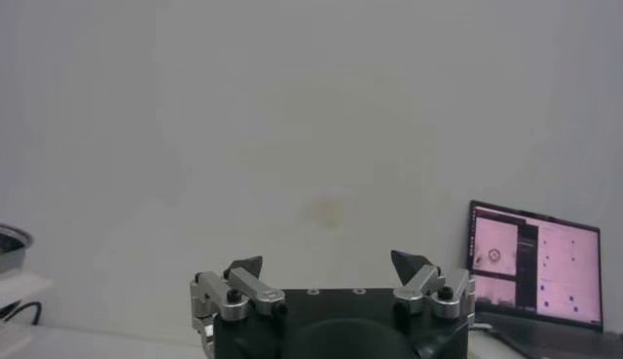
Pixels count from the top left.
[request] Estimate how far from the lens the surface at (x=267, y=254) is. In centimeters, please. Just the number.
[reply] 68.5
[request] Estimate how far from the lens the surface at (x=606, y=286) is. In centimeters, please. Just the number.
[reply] 80.0
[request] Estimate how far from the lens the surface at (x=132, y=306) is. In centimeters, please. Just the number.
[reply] 64.1
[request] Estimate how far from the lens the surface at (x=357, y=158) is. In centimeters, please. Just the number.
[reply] 72.2
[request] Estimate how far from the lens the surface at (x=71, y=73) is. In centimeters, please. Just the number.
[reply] 66.7
